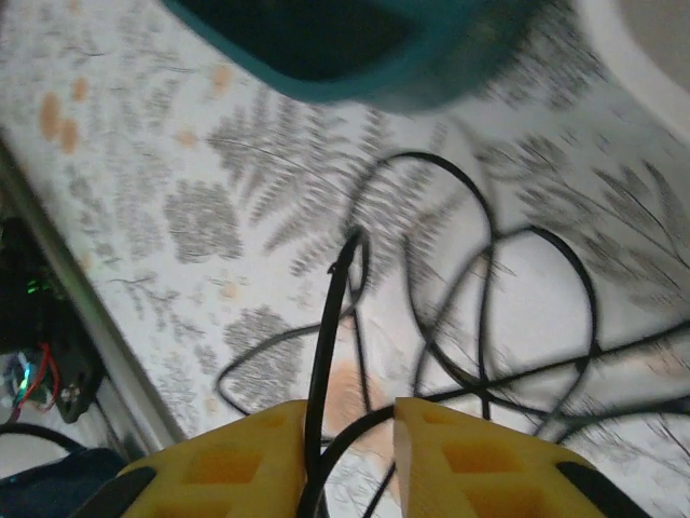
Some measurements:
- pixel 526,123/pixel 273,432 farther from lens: pixel 526,123
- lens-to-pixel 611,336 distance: 13.9 cm
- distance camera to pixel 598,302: 14.1 cm
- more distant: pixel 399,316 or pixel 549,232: pixel 399,316
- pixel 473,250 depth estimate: 16.3 cm
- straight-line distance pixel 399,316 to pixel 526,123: 9.0 cm
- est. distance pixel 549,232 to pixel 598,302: 2.9 cm
